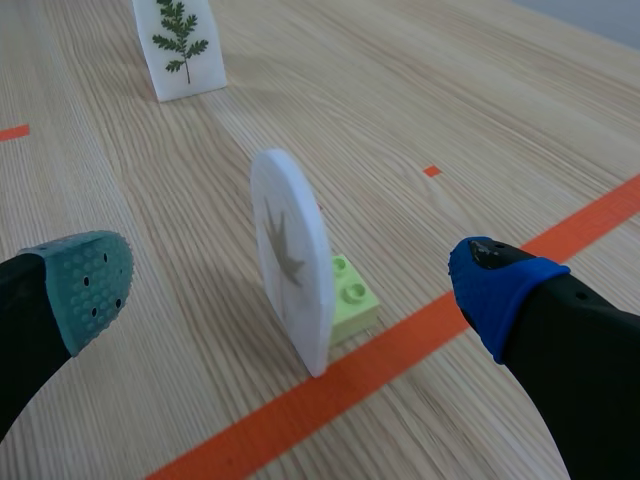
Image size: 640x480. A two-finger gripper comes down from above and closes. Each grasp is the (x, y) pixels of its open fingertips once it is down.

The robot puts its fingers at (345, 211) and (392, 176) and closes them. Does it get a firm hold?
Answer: No

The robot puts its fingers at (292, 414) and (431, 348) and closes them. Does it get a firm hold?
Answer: No

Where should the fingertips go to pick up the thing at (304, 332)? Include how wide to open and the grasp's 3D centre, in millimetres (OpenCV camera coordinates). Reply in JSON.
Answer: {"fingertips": [[252, 259], [333, 224]], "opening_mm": 31, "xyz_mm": [-11, 1, 136]}

